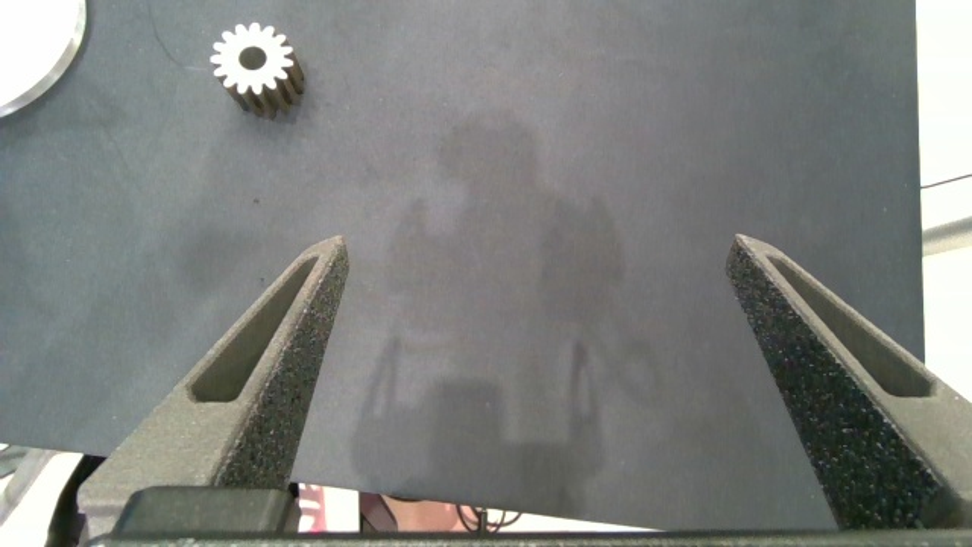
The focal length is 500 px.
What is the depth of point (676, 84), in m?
0.311
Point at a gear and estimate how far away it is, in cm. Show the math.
Pixel: (258, 70)
Edges: (231, 93), (287, 42)
Span in the image = sqrt((287 - 231)**2 + (93 - 42)**2) = 76 px
True span ~ 4.1 cm
Depth = focal length * true span / span in the image = 500 * 4.1 / 76 = 27.0 cm
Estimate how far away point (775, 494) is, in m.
0.271
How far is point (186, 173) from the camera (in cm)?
27.1
